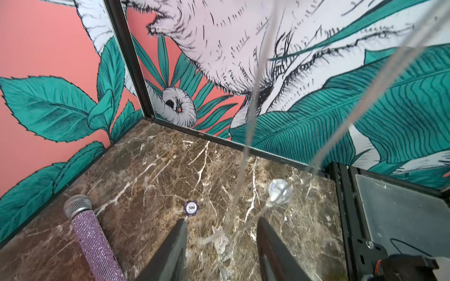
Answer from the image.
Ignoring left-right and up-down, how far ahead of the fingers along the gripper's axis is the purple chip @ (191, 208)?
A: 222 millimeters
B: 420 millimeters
A

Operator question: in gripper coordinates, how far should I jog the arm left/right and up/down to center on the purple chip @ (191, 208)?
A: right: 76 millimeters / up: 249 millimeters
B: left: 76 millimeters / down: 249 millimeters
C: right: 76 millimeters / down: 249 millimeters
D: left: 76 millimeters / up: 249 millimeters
B

